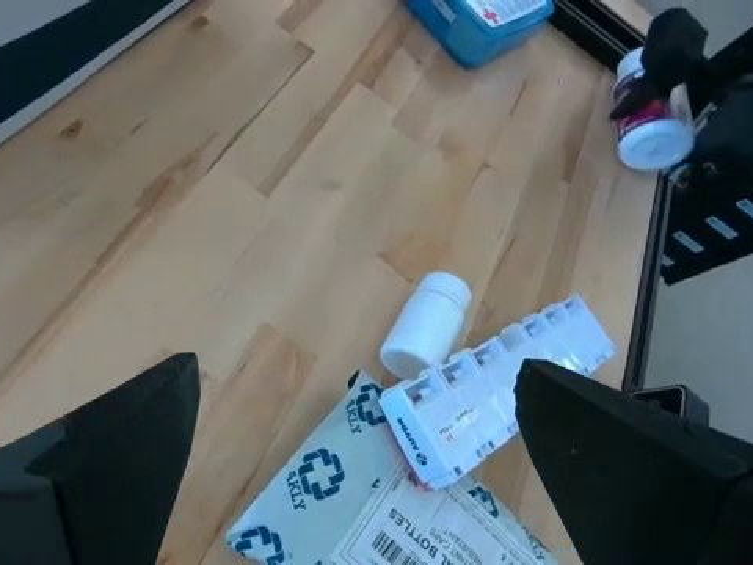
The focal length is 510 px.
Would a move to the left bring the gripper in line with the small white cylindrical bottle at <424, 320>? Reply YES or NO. NO
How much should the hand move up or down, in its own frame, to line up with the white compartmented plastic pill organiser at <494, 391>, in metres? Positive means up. -0.106
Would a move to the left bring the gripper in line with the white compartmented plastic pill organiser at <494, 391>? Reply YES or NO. NO
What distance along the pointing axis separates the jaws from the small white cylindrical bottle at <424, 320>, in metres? 0.209
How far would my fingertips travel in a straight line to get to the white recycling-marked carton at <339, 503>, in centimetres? 17.5
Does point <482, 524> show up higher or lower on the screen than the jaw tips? lower
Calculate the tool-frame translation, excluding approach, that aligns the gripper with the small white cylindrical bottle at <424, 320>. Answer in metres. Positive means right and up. (0.062, -0.079)
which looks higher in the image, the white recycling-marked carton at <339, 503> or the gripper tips the gripper tips
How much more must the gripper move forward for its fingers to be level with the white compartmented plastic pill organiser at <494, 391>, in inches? 6.6
